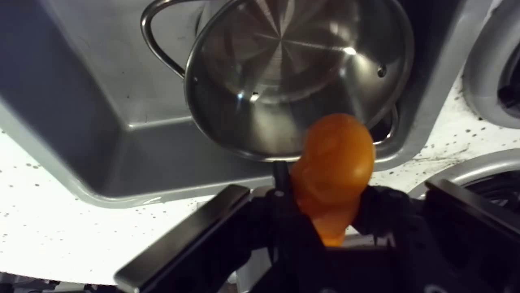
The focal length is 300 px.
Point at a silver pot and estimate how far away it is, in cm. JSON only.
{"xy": [343, 59], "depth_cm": 19.4}
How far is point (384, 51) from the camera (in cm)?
17.1
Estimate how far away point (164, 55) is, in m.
0.152
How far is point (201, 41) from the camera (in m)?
0.137
